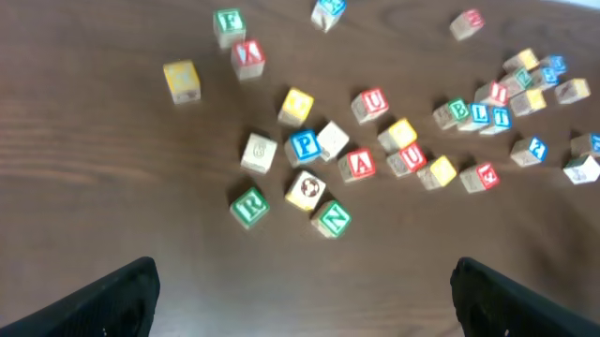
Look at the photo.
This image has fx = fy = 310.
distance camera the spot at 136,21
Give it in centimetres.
34.6 centimetres
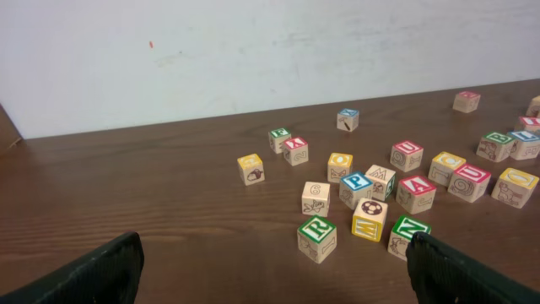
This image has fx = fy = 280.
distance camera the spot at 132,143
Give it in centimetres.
54.7 centimetres
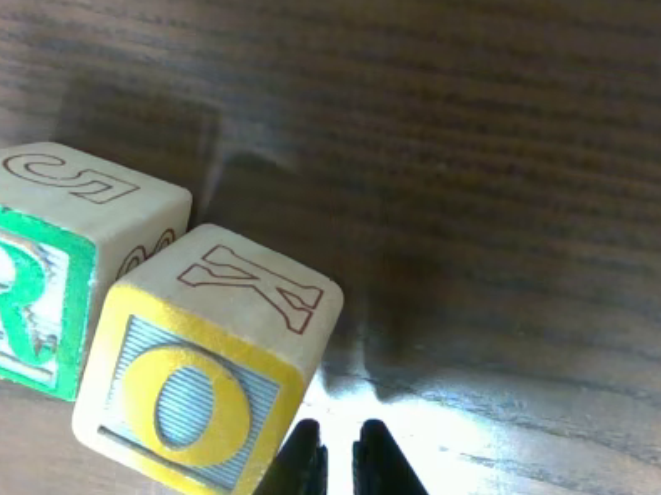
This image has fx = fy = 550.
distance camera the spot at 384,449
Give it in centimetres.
8.0 centimetres
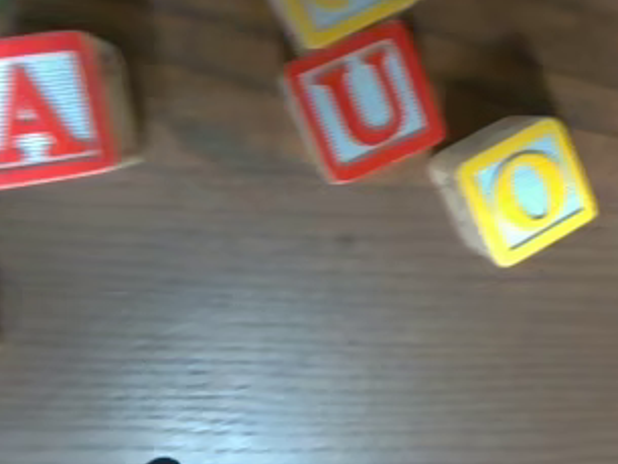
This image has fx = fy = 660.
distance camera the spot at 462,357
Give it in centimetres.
19.8 centimetres
